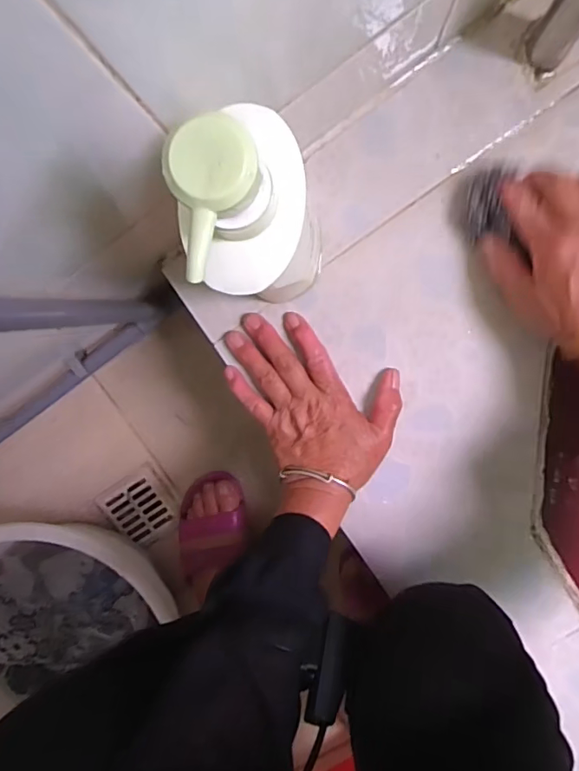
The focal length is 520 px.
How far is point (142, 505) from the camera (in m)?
0.671
